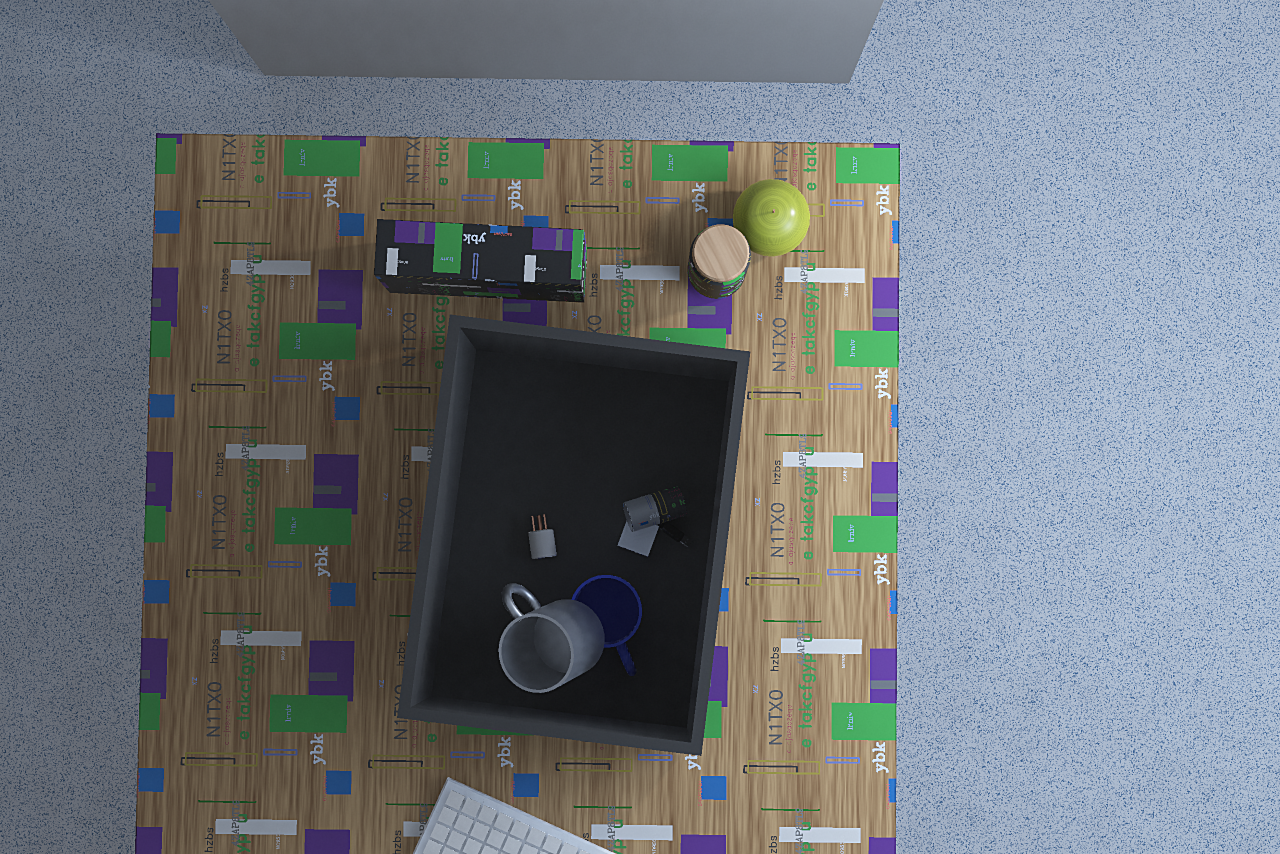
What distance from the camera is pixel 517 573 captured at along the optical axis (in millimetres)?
2378

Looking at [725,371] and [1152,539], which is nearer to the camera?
[725,371]

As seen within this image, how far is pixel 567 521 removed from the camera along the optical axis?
2382mm

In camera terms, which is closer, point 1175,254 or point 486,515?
point 486,515

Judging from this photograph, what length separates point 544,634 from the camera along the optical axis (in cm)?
227.8

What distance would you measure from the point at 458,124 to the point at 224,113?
0.34 meters

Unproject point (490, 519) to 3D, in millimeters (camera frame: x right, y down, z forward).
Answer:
(-162, 100, 2382)

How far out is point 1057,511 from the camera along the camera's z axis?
310.8cm

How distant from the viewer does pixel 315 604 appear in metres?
2.38

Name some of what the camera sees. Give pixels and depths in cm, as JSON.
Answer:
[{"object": "charger", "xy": [542, 540], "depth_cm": 234.3}]

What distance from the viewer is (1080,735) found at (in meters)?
3.09

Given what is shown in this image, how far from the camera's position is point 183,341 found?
94.44 inches

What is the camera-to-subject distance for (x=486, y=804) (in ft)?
7.71

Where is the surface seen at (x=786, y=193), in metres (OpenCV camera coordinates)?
(0.156, -0.248, 2.339)

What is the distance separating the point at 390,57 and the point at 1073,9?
978 mm

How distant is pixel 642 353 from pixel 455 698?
44.6 centimetres

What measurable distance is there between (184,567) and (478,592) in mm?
320
